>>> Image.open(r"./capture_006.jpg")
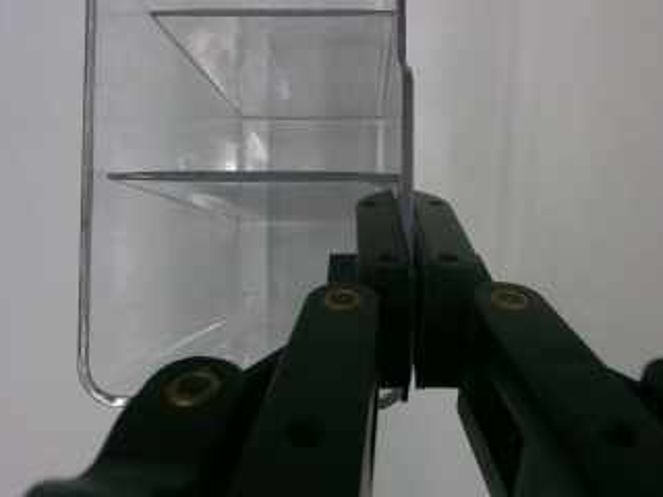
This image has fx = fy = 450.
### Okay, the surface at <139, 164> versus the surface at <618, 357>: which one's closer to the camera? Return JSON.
{"answer": "surface at <139, 164>"}

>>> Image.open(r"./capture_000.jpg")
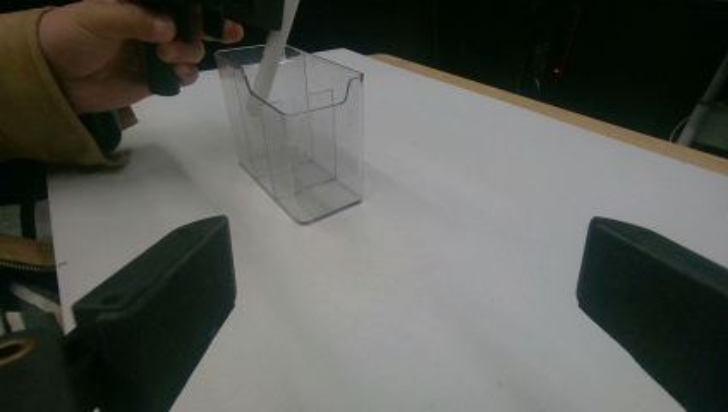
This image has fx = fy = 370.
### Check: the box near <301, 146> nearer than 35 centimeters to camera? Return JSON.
{"answer": true}

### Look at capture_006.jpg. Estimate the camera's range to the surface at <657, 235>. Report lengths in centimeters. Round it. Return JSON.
{"answer_cm": 17}

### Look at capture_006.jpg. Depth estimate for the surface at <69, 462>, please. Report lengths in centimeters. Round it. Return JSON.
{"answer_cm": 23}

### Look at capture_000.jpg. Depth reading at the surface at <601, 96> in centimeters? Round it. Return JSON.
{"answer_cm": 177}

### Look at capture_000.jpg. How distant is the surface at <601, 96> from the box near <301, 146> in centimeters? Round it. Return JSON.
{"answer_cm": 199}

